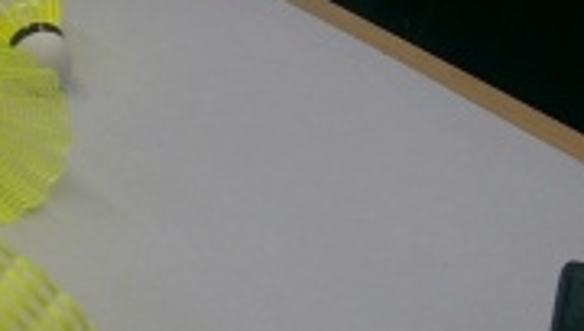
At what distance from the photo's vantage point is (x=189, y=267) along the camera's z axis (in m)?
0.25

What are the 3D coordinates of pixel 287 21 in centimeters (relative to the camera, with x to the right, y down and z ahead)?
(-0.5, -9.6, 49.1)

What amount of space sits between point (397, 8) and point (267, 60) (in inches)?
48.74

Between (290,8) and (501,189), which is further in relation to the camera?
(290,8)

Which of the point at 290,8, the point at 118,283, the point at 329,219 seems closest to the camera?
the point at 118,283

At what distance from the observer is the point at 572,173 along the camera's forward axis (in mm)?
408

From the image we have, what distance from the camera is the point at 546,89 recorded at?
1706mm

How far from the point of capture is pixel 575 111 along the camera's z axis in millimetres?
1706

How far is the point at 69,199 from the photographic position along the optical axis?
10.26 inches

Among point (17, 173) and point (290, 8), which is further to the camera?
point (290, 8)

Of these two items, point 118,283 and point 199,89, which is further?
point 199,89

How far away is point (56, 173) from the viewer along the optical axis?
25.2 centimetres

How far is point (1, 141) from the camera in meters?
0.25

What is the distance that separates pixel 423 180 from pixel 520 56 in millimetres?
1431

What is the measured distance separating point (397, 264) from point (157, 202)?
9.9cm

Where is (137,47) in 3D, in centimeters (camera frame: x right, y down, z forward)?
(-8.6, -6.5, 39.2)

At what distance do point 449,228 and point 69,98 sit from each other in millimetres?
182

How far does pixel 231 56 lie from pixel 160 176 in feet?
0.47

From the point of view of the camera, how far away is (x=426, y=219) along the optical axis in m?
0.33

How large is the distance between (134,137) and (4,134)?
7.2 cm

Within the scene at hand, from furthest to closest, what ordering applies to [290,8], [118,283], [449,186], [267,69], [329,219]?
[290,8] > [267,69] > [449,186] > [329,219] > [118,283]

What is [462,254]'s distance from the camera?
1.010 feet

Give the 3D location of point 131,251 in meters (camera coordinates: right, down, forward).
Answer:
(-0.058, 0.031, 0.246)
